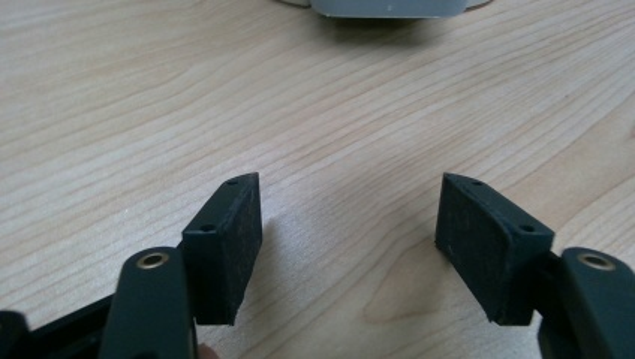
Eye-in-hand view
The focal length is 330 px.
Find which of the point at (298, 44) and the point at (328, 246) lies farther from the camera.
point at (298, 44)
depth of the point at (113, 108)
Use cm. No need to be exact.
14
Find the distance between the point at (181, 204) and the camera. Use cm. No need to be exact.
11
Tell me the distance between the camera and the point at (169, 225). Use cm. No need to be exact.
11
